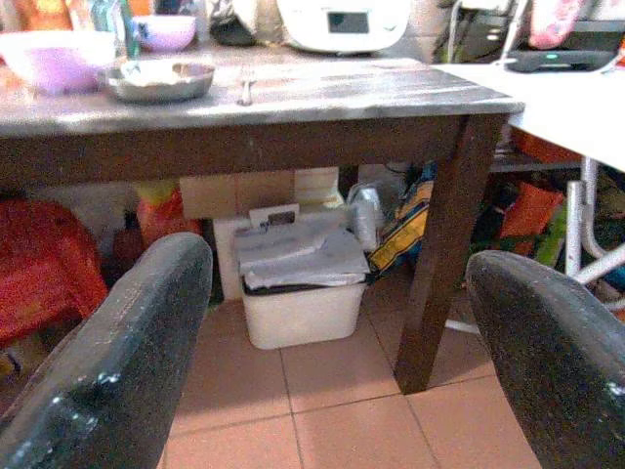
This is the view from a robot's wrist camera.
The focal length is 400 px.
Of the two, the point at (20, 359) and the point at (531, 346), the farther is the point at (20, 359).
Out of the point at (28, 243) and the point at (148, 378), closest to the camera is the point at (148, 378).
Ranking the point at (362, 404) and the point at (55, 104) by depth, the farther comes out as the point at (362, 404).
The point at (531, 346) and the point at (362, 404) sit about 96.8 centimetres from each other.
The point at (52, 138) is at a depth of 47.5 centimetres.
